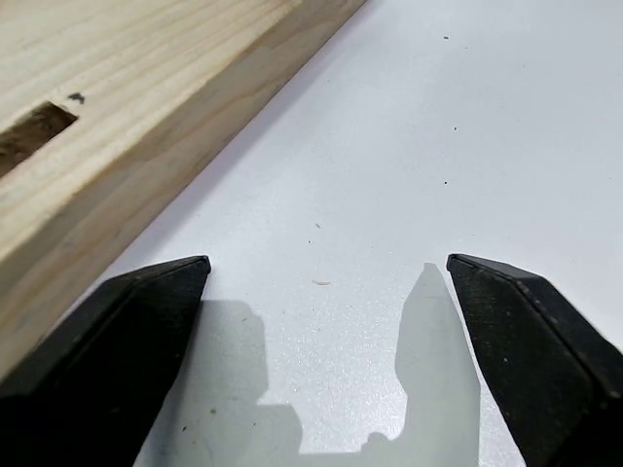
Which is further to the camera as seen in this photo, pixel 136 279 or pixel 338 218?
pixel 338 218

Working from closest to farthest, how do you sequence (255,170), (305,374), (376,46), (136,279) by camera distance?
1. (136,279)
2. (305,374)
3. (255,170)
4. (376,46)

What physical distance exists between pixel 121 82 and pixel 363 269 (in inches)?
4.05

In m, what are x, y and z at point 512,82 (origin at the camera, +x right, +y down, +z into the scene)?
(0.105, -0.092, 0.163)

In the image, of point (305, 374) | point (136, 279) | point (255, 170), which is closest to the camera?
point (136, 279)

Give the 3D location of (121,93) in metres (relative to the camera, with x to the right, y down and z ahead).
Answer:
(-0.063, -0.049, 0.093)

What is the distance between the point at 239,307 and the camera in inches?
3.97

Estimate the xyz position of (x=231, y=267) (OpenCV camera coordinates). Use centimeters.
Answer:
(-3.3, 0.7, 10.7)

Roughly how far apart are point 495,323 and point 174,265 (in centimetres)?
8.5

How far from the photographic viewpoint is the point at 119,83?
3.75 inches

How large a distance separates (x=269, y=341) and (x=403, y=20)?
203mm

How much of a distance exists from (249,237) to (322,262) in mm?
29

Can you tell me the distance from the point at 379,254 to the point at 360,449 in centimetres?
6.4

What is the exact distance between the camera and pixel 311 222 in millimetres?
118

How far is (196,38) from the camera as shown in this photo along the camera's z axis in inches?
4.39

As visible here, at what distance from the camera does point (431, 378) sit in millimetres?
94

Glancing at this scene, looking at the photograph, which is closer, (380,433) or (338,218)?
(380,433)

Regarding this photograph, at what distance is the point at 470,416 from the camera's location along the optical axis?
9.0 cm

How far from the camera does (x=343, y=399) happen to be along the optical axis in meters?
0.09

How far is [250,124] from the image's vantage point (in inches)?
5.41

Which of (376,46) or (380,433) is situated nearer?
(380,433)

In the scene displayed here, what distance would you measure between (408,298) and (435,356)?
0.02 metres

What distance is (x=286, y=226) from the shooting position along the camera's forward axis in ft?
0.38
